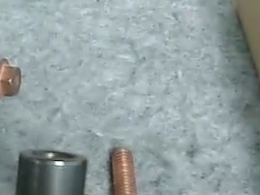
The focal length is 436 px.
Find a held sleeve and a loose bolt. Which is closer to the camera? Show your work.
Held sleeve: at (50, 182), depth ≈ 11.9 cm
Loose bolt: at (125, 184), depth ≈ 18.7 cm
Compare the depths: 11.9 < 18.7
Answer: held sleeve
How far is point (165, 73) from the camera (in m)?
0.23
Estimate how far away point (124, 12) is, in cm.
25.2
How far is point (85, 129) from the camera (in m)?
0.21
